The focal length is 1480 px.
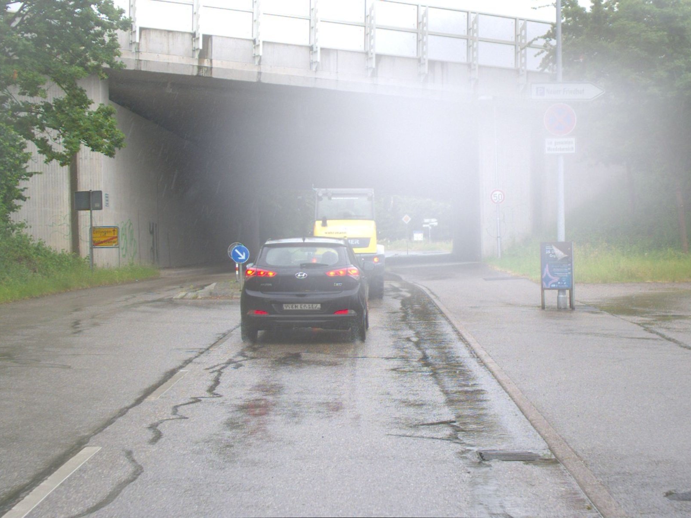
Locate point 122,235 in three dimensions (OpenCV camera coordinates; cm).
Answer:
(-755, -79, 4996)

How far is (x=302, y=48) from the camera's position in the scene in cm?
5692

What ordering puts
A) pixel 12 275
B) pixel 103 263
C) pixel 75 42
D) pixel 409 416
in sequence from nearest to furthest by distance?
1. pixel 409 416
2. pixel 12 275
3. pixel 75 42
4. pixel 103 263

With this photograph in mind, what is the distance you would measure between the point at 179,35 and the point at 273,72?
13.2 ft

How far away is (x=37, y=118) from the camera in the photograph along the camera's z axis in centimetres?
4325

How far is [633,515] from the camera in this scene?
7.95 m

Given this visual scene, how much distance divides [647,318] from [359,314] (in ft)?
24.3

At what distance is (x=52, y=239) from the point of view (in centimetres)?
5260

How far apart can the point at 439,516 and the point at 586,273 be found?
1367 inches

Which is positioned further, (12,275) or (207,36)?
(207,36)

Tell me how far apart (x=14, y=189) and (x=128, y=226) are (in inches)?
508

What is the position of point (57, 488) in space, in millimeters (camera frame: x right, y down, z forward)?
(-1690, 1340, 8702)

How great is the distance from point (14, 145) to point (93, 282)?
644 centimetres

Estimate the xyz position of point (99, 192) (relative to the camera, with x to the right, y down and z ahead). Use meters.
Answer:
(-7.78, -2.09, 46.77)

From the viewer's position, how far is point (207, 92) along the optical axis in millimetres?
57138

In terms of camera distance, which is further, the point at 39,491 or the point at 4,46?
the point at 4,46

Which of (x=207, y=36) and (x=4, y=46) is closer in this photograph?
(x=4, y=46)

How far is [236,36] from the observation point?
182 ft

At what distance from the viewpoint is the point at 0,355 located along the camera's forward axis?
1777cm

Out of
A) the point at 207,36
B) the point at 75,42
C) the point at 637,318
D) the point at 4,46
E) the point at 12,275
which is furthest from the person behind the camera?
the point at 207,36

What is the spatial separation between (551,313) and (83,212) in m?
28.9

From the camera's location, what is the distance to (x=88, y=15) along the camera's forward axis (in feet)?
141

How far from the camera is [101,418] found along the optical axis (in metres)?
12.2
